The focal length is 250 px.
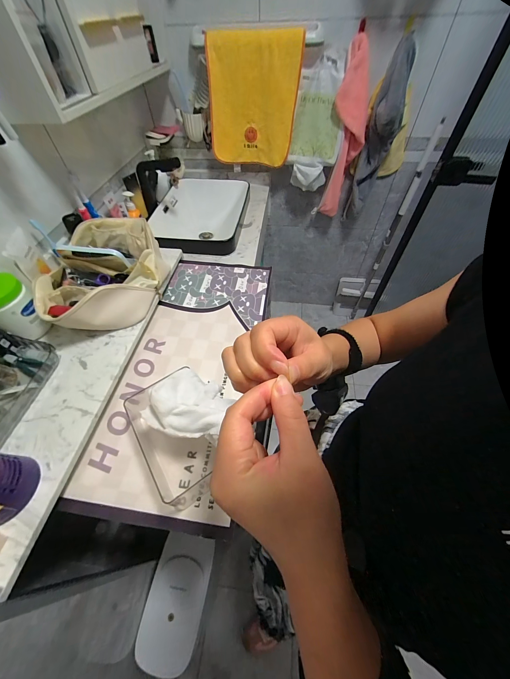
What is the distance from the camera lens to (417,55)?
0.67 m

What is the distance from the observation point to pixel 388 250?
1.05 metres

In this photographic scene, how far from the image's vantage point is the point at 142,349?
0.55 meters

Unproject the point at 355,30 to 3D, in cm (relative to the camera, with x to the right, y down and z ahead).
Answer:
(25.8, -79.6, 65.1)

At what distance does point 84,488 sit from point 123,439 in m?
0.08

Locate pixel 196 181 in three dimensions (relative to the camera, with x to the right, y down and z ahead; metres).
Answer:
(-0.225, -0.608, 0.970)

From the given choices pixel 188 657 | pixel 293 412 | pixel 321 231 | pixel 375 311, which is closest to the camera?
pixel 293 412

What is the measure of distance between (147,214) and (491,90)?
97.0 cm

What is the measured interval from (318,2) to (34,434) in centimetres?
111.8

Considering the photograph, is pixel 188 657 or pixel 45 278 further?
pixel 188 657

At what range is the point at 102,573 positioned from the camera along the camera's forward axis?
19.57 inches

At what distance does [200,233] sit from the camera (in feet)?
3.25

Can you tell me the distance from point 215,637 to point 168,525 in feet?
2.69

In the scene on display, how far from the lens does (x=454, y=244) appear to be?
1.01 meters

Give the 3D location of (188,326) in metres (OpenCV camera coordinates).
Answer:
(-0.154, -0.030, 0.586)

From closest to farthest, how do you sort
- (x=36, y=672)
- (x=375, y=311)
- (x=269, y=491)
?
(x=269, y=491) < (x=36, y=672) < (x=375, y=311)

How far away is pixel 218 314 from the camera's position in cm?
60.1

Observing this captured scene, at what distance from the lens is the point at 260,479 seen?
13.6 cm

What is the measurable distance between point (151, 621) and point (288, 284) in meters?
1.38

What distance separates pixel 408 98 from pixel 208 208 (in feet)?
2.30

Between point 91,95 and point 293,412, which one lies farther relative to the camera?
point 91,95

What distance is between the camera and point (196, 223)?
979 mm

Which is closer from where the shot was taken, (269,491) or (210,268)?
(269,491)
